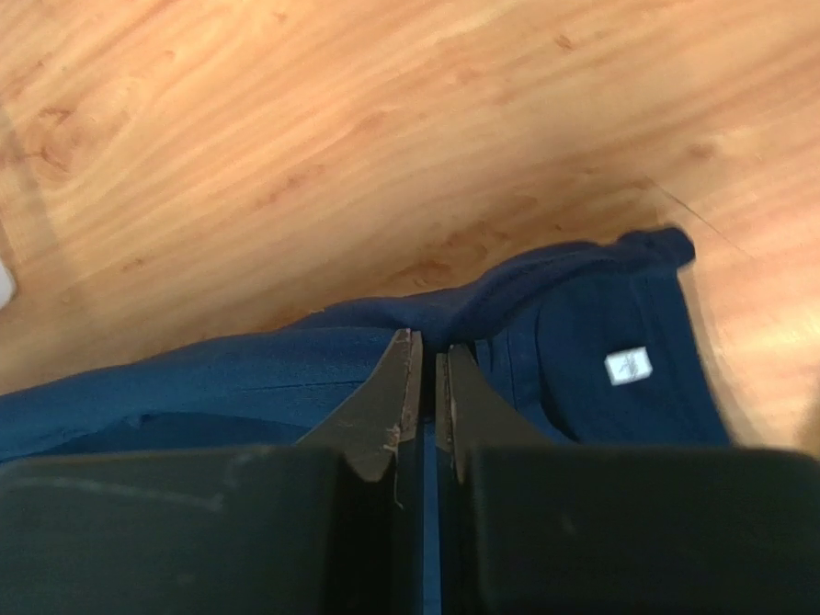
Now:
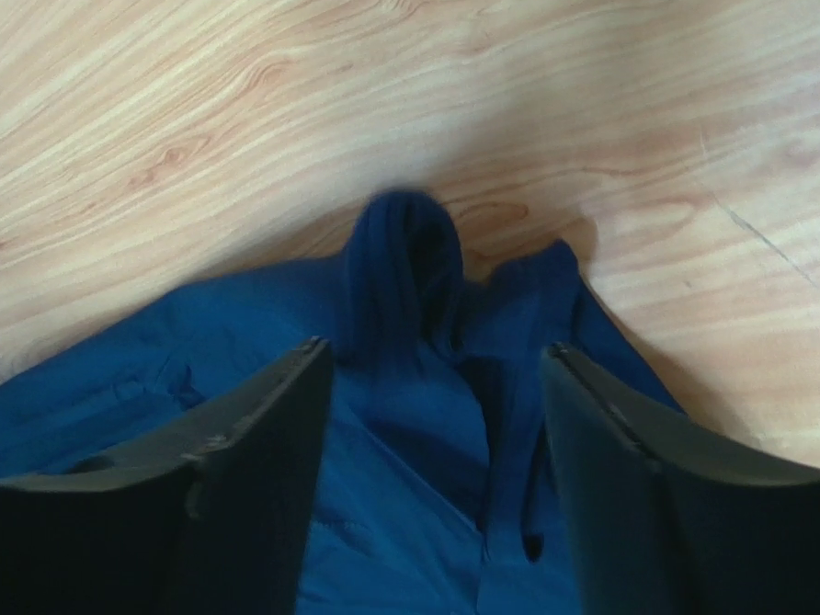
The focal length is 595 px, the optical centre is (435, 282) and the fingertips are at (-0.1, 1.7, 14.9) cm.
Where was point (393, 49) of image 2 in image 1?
[453, 103]
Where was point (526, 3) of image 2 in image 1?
[535, 73]
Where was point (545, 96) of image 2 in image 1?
[546, 126]
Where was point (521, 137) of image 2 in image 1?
[531, 153]
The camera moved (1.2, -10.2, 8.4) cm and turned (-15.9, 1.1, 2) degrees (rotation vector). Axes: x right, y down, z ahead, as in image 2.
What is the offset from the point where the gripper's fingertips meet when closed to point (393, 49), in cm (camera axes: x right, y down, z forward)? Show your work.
In image 1: (453, 103)
Lens distortion: small
With the camera's turn undone = (453, 103) rotated by (15.9, -1.1, -2) degrees = (433, -99)
Parallax in y = -99 - 49 = -148 px
Pixels from centre = -99 - 282 = -381 px
Depth = (focal length * move down - pixels from centre * move ahead) / parallax = (595 * (-10.2) - (-381) * 8.4) / (-148) = (-6069 - (-3200.4)) / (-148) = -2868.6 / (-148) = 19.4 cm
Right of the camera = (x - centre x) * depth / focal length = (393 - 435) * 19.4 / 595 = -1.4 cm
Down from the camera = (y - centre y) * depth / focal length = (49 - 282) * 19.4 / 595 = -7.6 cm
Offset = (right, down, depth) - fingertips = (-1.4, -7.6, 19.4) - (-0.1, 1.7, 14.9) = (-1.3, -9.3, 4.5) cm
Would the fingertips close on that exact spot? no
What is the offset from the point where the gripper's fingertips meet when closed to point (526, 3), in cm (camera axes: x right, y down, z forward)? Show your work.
In image 1: (535, 73)
Lens distortion: small
With the camera's turn undone = (535, 73) rotated by (15.9, -1.1, -2) degrees = (526, -141)
Parallax in y = -141 - 3 = -144 px
Pixels from centre = -141 - 282 = -423 px
Depth = (focal length * move down - pixels from centre * move ahead) / parallax = (595 * (-10.2) - (-423) * 8.4) / (-144) = (-6069 - (-3553.2)) / (-144) = -2515.8 / (-144) = 17.5 cm
Right of the camera = (x - centre x) * depth / focal length = (526 - 435) * 17.5 / 595 = 2.7 cm
Down from the camera = (y - centre y) * depth / focal length = (3 - 282) * 17.5 / 595 = -8.2 cm
Offset = (right, down, depth) - fingertips = (2.7, -8.2, 17.5) - (-0.1, 1.7, 14.9) = (2.8, -9.9, 2.6) cm
Would the fingertips close on that exact spot? no
